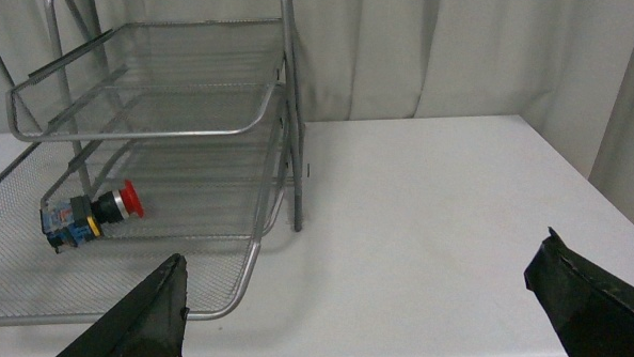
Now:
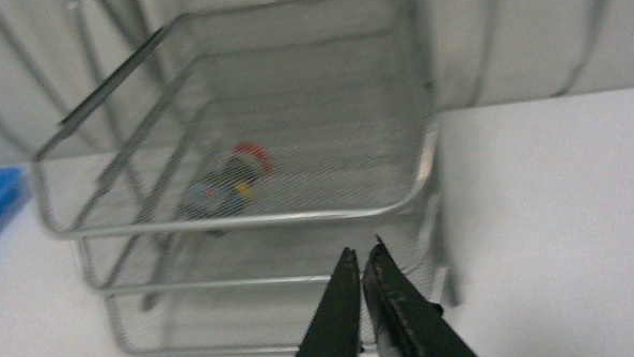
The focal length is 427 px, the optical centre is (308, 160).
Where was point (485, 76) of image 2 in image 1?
[353, 96]
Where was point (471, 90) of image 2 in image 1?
[345, 107]
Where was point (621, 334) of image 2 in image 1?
[396, 249]
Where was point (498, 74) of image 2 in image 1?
[362, 95]
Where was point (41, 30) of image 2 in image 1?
[11, 20]
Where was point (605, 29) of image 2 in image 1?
[431, 70]
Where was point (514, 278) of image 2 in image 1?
[340, 219]
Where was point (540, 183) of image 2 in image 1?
[377, 169]
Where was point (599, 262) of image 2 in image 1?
[398, 213]
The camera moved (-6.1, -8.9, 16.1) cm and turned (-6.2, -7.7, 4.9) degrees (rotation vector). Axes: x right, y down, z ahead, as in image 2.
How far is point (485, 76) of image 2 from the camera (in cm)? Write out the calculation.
Match in image 1: (353, 96)
Lens distortion: small
With the camera's turn undone = (353, 96) rotated by (6.2, 7.7, -4.9) degrees = (406, 39)
Parallax in x = 406 - 485 = -79 px
Pixels from centre = 406 - 308 = 98 px
Depth = (focal length * move right - pixels from centre * move ahead) / parallax = (427 * (-6.1) - 98 * 16.1) / (-79) = (-2604.7 - 1577.8) / (-79) = -4182.5 / (-79) = 52.9 cm
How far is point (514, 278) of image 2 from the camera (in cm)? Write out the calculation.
Match in image 1: (340, 219)
Lens distortion: small
With the camera's turn undone = (340, 219) rotated by (6.2, 7.7, -4.9) degrees = (401, 168)
Parallax in x = 401 - 514 = -113 px
Pixels from centre = 401 - 308 = 93 px
Depth = (focal length * move right - pixels from centre * move ahead) / parallax = (427 * (-6.1) - 93 * 16.1) / (-113) = (-2604.7 - 1497.3) / (-113) = -4102 / (-113) = 36.3 cm
